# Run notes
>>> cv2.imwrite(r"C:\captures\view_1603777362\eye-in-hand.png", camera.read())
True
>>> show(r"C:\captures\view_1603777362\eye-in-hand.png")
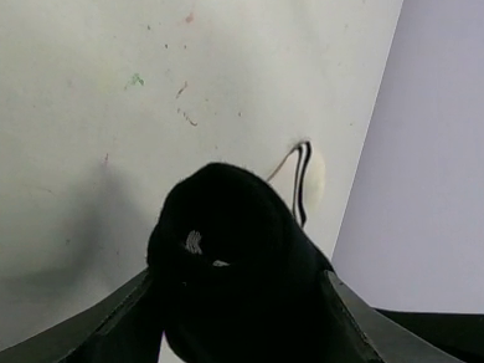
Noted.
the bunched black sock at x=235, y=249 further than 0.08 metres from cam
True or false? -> true
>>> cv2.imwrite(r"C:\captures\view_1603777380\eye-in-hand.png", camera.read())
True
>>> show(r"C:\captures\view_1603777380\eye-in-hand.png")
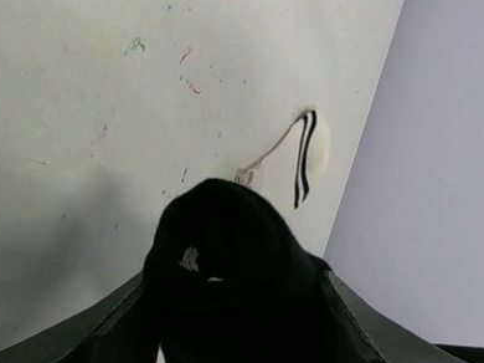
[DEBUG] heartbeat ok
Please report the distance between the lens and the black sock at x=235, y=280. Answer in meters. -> 0.118 metres
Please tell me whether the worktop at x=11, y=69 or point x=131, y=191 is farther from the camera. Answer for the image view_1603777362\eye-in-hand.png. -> point x=131, y=191
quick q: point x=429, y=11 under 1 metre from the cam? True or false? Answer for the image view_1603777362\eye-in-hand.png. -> true
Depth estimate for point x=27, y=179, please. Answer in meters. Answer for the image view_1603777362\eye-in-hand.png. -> 0.136 metres
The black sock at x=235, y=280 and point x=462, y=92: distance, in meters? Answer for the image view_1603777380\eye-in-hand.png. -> 0.636 metres
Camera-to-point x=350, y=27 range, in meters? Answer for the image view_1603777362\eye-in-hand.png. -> 0.435 metres
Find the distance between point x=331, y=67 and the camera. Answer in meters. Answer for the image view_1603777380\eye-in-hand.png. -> 0.398 metres
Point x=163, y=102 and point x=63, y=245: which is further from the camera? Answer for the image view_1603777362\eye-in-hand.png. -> point x=163, y=102
